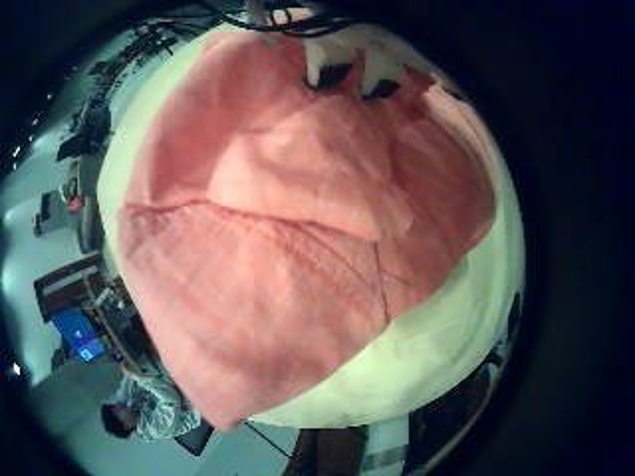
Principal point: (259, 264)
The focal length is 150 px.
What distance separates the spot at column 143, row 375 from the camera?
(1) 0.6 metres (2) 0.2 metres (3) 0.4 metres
1
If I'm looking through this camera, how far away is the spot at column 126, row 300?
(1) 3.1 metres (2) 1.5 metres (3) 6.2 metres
2
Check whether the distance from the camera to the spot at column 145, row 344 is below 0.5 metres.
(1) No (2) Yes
1
